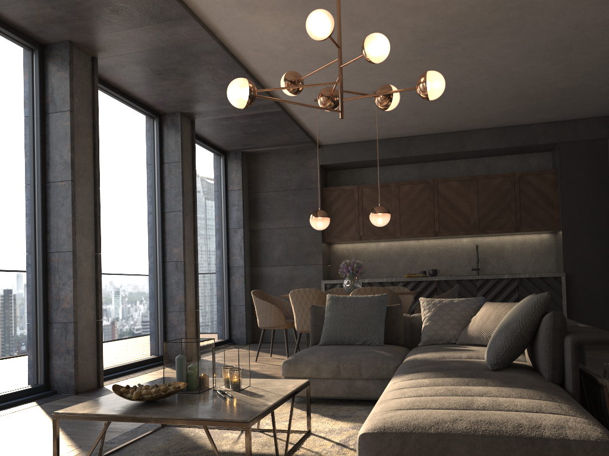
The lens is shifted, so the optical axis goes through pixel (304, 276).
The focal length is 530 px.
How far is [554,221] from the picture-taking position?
7373 mm

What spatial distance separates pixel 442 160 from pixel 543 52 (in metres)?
3.05

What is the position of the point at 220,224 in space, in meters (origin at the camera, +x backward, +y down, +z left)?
(-8.02, -0.79, 1.29)

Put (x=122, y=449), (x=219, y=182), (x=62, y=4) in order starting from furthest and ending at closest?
(x=219, y=182) → (x=62, y=4) → (x=122, y=449)

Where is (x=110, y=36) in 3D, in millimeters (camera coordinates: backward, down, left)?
(-4427, -2022, 1632)

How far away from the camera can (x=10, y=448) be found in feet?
9.46

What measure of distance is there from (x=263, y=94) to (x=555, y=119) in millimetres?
4098

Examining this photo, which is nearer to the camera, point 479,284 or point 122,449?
point 122,449

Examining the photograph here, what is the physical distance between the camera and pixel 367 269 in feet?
27.6

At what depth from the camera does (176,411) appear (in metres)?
2.27

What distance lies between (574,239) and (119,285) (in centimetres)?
588

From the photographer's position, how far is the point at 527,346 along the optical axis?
283cm

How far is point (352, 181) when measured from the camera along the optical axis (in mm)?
8499

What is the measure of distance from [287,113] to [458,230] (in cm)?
306

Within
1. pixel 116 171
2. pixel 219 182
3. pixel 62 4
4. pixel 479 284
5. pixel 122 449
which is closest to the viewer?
pixel 122 449

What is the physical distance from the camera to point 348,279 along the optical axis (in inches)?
233

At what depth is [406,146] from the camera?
780cm

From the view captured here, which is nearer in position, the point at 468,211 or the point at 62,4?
the point at 62,4

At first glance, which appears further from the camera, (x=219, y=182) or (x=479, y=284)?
(x=219, y=182)

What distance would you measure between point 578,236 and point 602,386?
542 cm

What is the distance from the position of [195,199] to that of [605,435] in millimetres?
5662

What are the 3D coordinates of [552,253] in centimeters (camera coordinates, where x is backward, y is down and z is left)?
(-769, -33, -364)

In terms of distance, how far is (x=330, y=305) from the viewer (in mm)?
4316
